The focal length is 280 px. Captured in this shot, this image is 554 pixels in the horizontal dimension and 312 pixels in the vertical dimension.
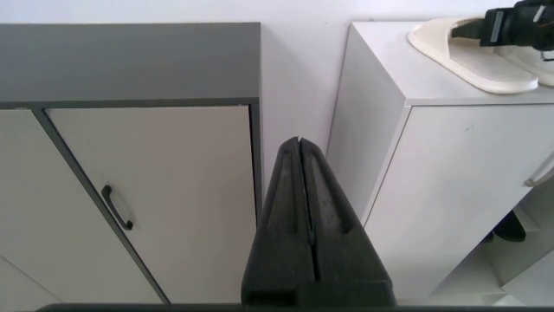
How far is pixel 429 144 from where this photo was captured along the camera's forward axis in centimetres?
36.6

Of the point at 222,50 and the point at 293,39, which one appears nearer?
the point at 222,50

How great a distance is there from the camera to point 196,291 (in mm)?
707

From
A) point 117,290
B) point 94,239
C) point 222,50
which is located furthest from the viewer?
point 117,290

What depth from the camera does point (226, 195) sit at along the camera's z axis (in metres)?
0.43

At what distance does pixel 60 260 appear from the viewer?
58.4cm

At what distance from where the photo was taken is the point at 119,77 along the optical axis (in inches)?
14.31

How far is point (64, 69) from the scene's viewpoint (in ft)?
1.25

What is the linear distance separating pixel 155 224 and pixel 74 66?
26.8 centimetres

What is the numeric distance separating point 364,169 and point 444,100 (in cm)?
17.7

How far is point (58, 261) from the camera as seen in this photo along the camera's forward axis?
1.927 ft

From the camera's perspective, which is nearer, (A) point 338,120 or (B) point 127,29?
(B) point 127,29

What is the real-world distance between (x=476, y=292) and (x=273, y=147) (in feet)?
2.35

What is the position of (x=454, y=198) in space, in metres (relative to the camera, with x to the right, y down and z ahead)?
(0.291, 0.063, 0.454)

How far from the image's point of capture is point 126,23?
517 mm

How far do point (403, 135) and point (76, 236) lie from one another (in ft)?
1.88

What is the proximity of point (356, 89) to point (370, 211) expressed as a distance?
218mm

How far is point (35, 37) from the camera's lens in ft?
1.52

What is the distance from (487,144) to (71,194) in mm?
598

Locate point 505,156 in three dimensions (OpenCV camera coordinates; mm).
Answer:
(318, -5, 387)

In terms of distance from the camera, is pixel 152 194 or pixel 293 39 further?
pixel 293 39

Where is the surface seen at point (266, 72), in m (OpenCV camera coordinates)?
(-0.017, -0.187, 0.610)

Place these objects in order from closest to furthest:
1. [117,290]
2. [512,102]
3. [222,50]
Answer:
[512,102]
[222,50]
[117,290]
